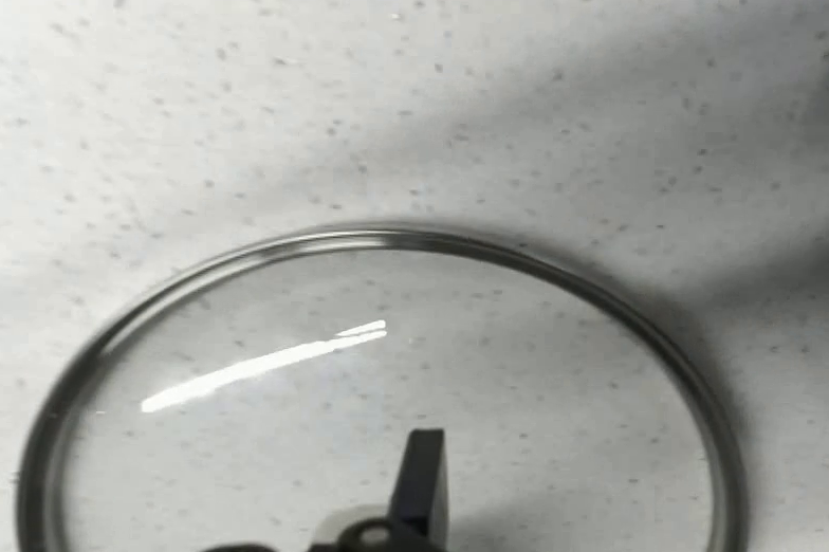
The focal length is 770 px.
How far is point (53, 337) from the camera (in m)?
0.26
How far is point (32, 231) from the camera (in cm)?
24.5
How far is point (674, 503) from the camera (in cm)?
31.8
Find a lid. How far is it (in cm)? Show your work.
Pixel: (335, 338)
Edges: (19, 494), (711, 398)
Size in the image = sqrt((711 - 19)^2 + (494 - 398)^2) = 699 px
True size: about 25.2 cm
Distance from the camera = focal length * true size / size in the image = 770 * 25.2 / 699 = 27.8 cm
